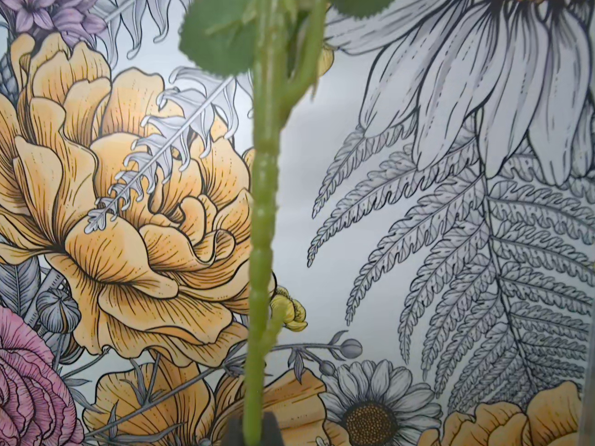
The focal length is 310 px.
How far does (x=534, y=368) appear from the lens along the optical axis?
0.322 metres

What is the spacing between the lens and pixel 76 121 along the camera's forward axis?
0.911ft

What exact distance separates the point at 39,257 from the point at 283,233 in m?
0.265

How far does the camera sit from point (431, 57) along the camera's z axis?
28.7 cm

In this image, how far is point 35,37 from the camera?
0.877 feet

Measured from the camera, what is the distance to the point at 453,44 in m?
0.287

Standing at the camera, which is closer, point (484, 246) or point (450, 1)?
point (450, 1)

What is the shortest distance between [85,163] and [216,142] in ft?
0.445

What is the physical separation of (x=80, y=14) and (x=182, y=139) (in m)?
0.137

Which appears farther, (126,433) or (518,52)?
(126,433)

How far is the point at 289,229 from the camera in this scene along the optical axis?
0.298 metres

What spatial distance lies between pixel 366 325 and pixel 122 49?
1.106 feet

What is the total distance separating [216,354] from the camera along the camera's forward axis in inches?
12.20

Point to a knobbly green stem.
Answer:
(262,204)

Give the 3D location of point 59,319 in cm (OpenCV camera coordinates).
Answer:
(-26.8, 10.1, 29.9)

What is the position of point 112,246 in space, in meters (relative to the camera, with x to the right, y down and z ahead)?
(-0.194, 0.022, 0.293)

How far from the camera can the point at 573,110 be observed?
0.296m
